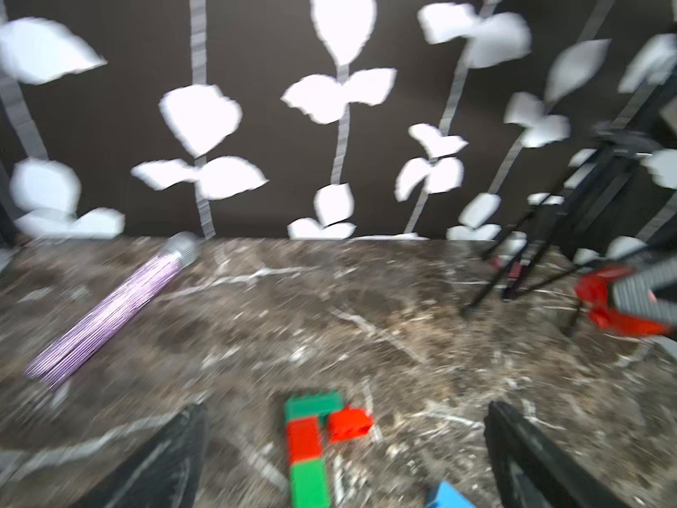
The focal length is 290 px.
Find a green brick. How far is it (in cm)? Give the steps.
Location: (310, 487)
Edges: (291, 491), (327, 486)
Apparent span = √((327 − 291)² + (491 − 486)²) = 36 px
True span ≈ 3.4 cm
Distance from the camera = focal length × true span ÷ apparent span = 290 × 3.4 ÷ 36 = 27.4 cm
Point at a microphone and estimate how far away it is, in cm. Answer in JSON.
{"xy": [75, 347], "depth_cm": 32.4}
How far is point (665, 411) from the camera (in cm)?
45.5
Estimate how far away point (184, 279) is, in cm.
46.3
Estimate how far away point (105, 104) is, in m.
0.409
